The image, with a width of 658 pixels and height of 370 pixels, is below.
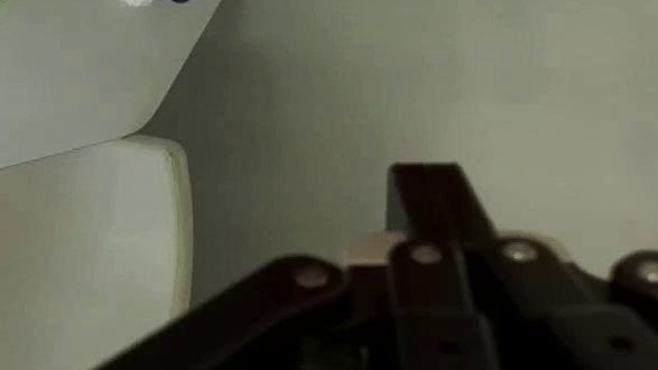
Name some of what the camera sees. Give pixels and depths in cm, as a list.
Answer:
- white counter [8,90]: 76.3 cm

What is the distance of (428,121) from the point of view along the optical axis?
983 mm

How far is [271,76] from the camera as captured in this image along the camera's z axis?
109.5 cm

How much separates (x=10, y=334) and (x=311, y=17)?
530 mm

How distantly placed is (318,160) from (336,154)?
0.03 metres

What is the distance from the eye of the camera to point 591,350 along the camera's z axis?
10.0 centimetres

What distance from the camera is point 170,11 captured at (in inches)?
36.33

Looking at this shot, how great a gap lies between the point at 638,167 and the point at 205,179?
0.60 meters

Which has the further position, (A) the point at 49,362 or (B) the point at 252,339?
(A) the point at 49,362

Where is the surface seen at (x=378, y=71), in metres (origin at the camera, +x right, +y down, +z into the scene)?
(0.060, -0.140, 1.003)

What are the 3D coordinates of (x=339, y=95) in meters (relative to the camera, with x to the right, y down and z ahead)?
(0.012, -0.114, 1.044)

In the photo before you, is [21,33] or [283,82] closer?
[21,33]

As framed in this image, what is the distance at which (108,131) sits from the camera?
34.66 inches

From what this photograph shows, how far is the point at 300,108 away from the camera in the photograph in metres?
1.08

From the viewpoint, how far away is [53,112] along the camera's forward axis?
81.2 centimetres

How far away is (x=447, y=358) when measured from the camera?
98mm

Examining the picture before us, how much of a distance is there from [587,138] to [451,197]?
2.549 feet

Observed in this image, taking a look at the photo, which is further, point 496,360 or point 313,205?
point 313,205
